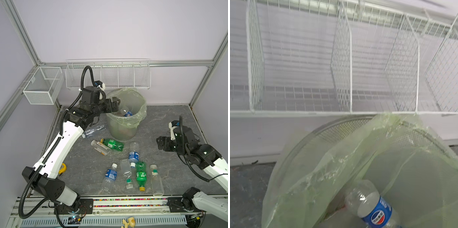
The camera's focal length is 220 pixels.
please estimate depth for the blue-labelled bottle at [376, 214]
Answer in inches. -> 16.7 inches
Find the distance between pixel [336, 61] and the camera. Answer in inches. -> 19.2 inches
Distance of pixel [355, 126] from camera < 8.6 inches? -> no
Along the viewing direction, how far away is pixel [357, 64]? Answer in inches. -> 19.5 inches
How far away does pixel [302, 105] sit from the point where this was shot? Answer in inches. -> 22.0 inches
